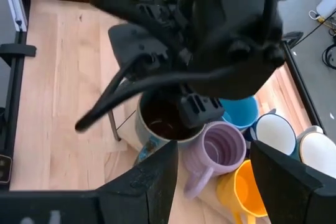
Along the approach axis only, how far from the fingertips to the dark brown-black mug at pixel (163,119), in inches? 8.5 in
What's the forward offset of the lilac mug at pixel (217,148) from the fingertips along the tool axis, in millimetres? 247 mm
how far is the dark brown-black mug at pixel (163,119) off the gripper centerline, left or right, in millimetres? left: 68 mm
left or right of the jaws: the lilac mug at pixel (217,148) right
